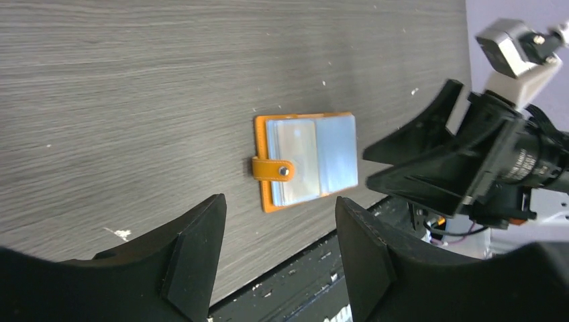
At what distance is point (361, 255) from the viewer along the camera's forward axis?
0.317 ft

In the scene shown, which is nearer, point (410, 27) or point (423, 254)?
point (423, 254)

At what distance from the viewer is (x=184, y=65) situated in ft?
0.845

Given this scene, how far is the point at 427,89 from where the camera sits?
1.786 feet

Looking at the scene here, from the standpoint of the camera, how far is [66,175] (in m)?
0.206

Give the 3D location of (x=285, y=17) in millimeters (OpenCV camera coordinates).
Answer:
(1, -164, 328)

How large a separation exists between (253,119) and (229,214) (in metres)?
0.100

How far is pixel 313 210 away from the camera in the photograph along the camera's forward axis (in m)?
0.363

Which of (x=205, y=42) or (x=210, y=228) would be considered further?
(x=205, y=42)

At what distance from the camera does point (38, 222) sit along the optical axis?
19.7cm

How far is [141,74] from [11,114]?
0.288 feet

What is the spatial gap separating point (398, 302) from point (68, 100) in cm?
24.1

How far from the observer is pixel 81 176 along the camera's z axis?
0.212 meters

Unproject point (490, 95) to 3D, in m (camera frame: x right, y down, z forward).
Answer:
(0.177, -0.057, 0.247)

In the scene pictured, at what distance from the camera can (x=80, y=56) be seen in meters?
0.210

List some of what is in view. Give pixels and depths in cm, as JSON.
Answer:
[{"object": "card holder", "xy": [304, 162], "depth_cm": 33.4}]

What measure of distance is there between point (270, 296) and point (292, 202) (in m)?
0.107

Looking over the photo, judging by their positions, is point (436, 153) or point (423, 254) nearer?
point (423, 254)
